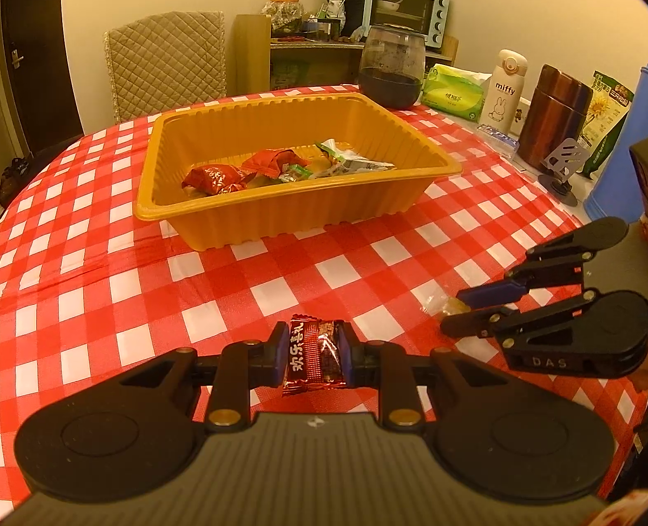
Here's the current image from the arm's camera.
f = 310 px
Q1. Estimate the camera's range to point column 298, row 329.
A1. 14.0 cm

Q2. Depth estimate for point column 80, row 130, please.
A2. 197.8 cm

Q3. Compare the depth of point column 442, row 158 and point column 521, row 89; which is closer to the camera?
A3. point column 442, row 158

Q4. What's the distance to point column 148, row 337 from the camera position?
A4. 18.8 cm

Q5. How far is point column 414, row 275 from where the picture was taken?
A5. 25.1 cm

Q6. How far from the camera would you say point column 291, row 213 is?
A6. 24.3 cm

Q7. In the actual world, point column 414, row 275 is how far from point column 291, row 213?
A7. 11.4 cm

